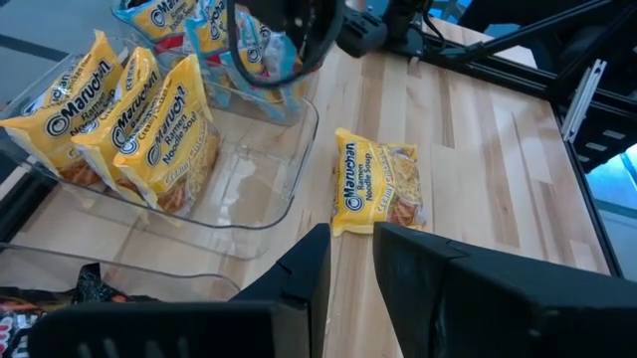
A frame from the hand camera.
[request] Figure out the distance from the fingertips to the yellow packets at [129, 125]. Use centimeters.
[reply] 27.7 centimeters.
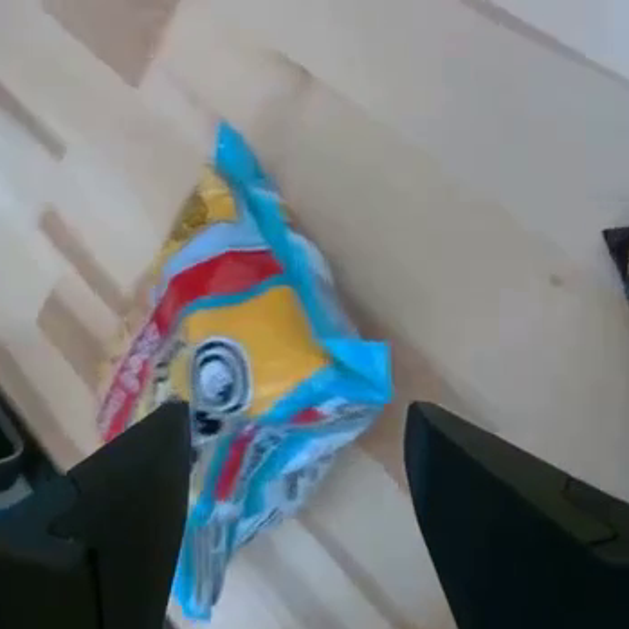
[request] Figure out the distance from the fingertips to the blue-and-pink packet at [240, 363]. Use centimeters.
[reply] 4.2 centimeters.
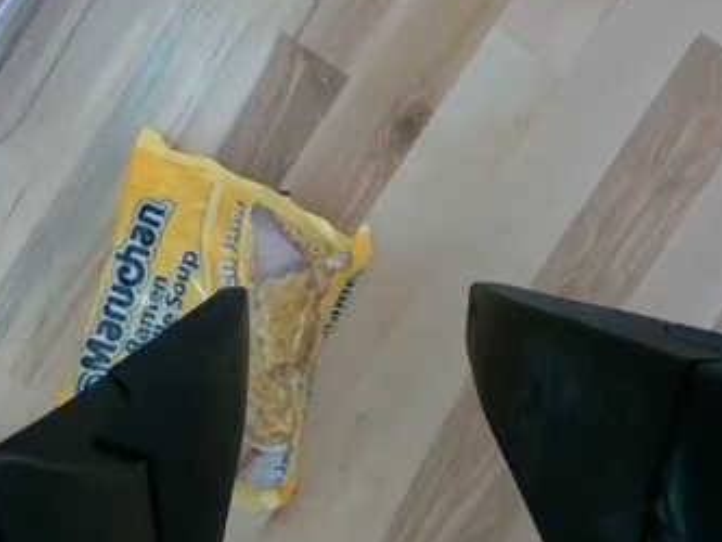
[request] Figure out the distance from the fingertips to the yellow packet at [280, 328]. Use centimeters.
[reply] 19.9 centimeters.
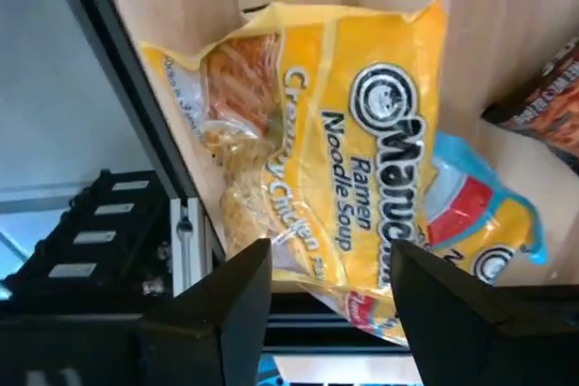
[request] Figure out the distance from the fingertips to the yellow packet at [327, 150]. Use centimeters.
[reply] 3.8 centimeters.
